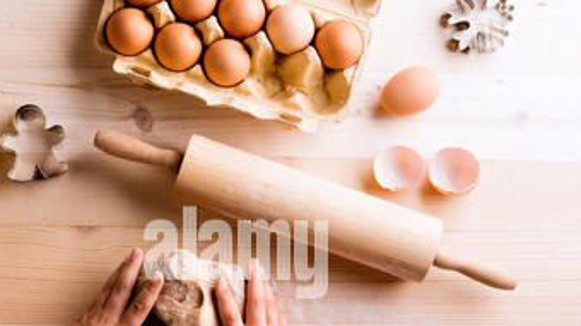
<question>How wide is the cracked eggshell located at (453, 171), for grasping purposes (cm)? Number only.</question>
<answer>4.4</answer>
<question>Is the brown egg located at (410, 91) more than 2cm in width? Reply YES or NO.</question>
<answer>YES</answer>
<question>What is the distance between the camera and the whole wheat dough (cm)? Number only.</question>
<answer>78.5</answer>
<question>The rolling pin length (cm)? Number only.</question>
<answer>40.9</answer>
